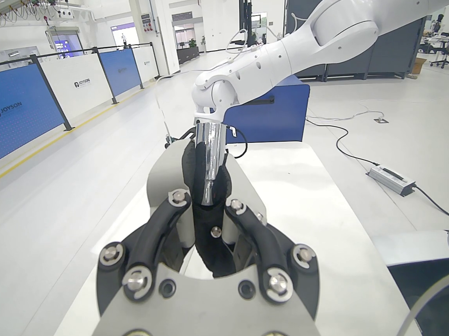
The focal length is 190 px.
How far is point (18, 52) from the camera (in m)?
4.381
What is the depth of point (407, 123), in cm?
204.1
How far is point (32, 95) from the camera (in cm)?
254.1
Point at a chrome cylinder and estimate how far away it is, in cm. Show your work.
Pixel: (211, 133)
Opposite edges: (207, 205), (211, 122)
Size in pixels = sqrt((211 - 207)^2 + (205 - 122)^2) = 83 px
Actual size: about 5.6 cm
Distance = focal length * actual size / size in pixels = 190 * 5.6 / 83 = 12.8 cm
